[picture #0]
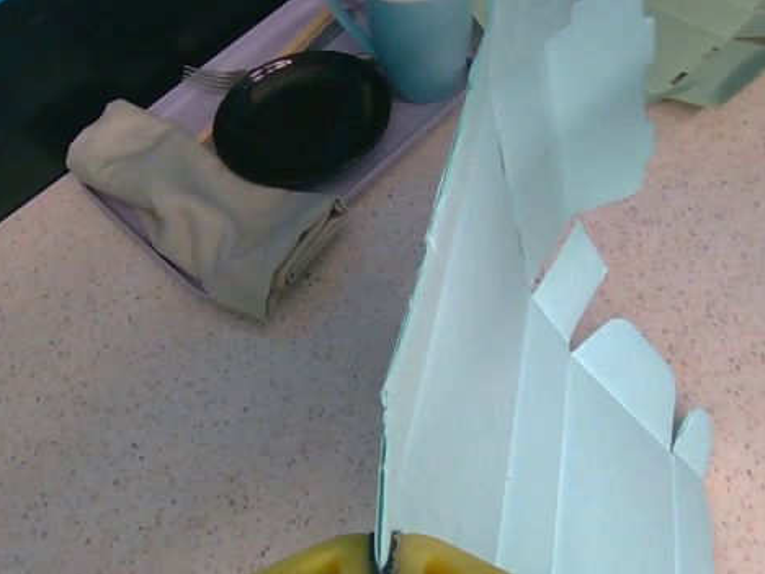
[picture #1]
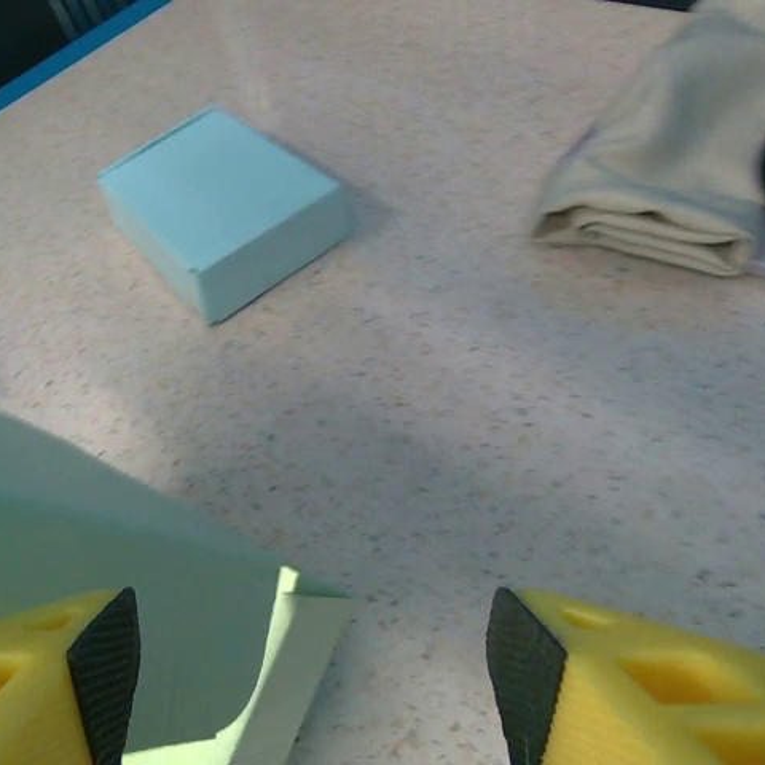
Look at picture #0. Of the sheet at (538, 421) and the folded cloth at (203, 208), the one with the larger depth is the folded cloth.
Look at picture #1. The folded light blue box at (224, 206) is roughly 11.6 centimetres across.
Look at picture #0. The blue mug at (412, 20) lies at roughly 45.2 centimetres from the camera.
